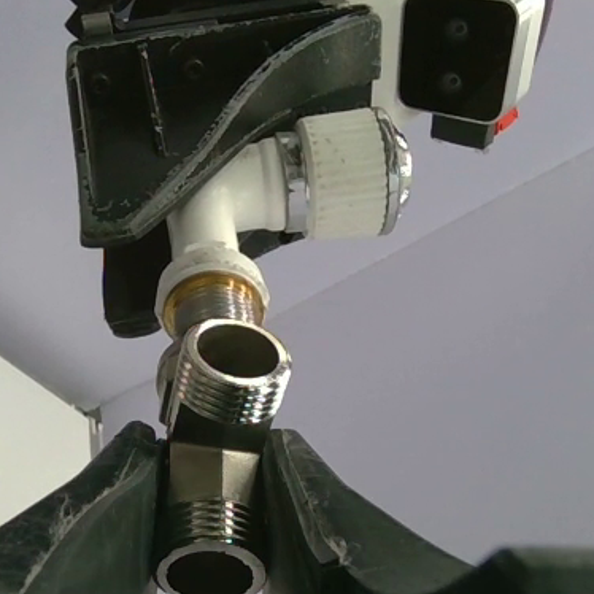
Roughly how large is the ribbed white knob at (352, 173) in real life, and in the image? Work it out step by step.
Actual size: about 3.7 cm
Opposite edges: (347, 111), (359, 238)
Size in the image = sqrt((359 - 347)^2 + (238 - 111)^2) = 128 px
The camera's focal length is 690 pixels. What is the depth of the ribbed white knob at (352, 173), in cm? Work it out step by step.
Depth = focal length * actual size / size in the image = 690 * 3.7 / 128 = 19.9 cm
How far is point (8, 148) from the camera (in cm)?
75.0
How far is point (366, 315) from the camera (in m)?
0.93
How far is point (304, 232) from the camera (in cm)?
21.1
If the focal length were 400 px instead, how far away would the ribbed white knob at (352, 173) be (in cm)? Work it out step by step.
Depth = focal length * actual size / size in the image = 400 * 3.7 / 128 = 11.6 cm
